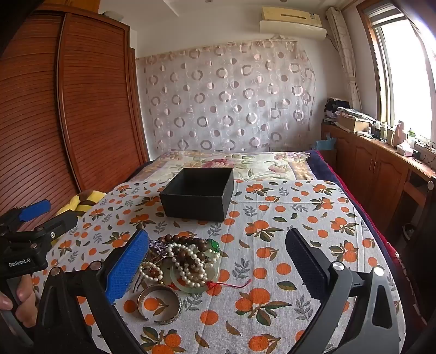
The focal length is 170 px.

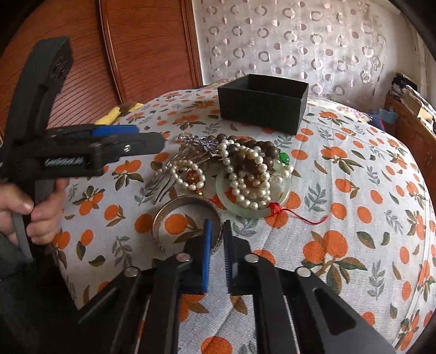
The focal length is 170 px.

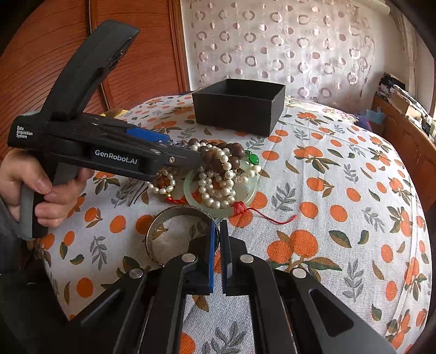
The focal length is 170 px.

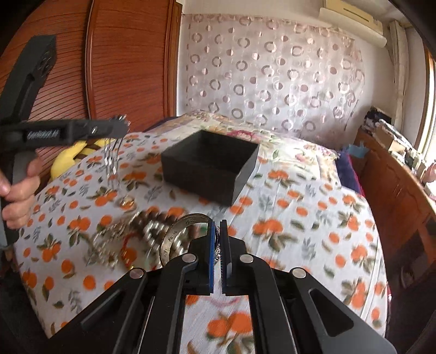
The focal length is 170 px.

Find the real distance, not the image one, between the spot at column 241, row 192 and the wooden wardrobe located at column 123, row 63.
41.3 inches
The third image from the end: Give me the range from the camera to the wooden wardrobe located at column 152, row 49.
29.5 inches
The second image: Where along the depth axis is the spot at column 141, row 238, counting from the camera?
5.3 inches
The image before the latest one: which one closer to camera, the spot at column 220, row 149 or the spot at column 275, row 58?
the spot at column 220, row 149
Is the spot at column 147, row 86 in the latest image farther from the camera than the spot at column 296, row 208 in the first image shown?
yes
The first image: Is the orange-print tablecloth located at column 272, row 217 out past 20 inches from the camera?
no
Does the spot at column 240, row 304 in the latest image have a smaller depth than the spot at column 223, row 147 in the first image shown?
yes
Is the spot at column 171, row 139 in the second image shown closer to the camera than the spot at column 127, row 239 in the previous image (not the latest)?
no
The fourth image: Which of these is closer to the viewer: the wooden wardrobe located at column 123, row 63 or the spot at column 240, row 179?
the spot at column 240, row 179
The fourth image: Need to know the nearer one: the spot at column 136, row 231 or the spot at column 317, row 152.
the spot at column 136, row 231
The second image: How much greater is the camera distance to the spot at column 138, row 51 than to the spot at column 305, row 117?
16.5 inches
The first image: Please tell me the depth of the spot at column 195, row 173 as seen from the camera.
16.2 inches
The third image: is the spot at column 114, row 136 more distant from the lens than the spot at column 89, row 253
no
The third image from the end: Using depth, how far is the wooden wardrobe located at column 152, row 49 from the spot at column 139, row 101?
14.9 inches
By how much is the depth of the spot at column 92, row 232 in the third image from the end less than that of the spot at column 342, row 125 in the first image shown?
48.9 inches
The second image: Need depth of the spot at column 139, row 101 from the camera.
33.1 inches
